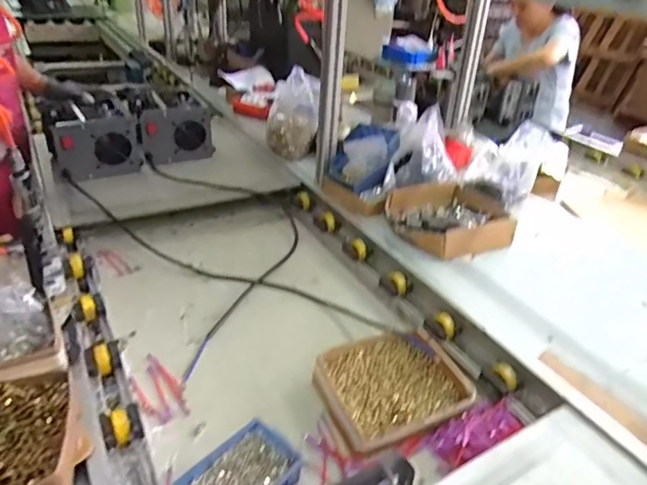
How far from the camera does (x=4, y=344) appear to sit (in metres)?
0.728

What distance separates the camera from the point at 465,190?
132.1 cm

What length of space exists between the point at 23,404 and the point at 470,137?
121.2 cm

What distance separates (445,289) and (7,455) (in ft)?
2.431

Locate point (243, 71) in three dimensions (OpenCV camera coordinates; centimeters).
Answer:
(-32.6, -70.4, 206.8)

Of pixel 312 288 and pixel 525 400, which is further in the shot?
pixel 312 288

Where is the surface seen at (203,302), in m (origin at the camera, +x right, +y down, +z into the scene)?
(-0.242, 0.122, 1.039)

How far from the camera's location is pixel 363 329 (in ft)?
3.069

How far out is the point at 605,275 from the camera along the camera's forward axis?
1.065 m

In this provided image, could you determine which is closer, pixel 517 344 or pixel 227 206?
pixel 517 344

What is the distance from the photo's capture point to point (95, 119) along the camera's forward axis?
1338 millimetres

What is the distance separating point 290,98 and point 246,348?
0.953 metres

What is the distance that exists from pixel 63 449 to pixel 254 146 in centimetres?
122.6

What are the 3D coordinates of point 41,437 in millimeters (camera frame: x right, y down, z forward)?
(-339, 234, 630)

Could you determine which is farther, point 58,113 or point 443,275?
point 58,113

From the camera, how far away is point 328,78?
1.231 m

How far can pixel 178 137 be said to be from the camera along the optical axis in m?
1.436

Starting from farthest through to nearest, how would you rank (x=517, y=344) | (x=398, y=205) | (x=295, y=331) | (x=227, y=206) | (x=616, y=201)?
1. (x=616, y=201)
2. (x=227, y=206)
3. (x=398, y=205)
4. (x=295, y=331)
5. (x=517, y=344)

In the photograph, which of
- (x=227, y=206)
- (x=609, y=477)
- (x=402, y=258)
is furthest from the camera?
(x=227, y=206)

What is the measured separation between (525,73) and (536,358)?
1402 millimetres

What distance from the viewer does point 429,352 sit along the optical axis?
0.882m

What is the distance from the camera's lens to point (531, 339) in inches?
34.34

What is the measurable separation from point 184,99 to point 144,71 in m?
1.252
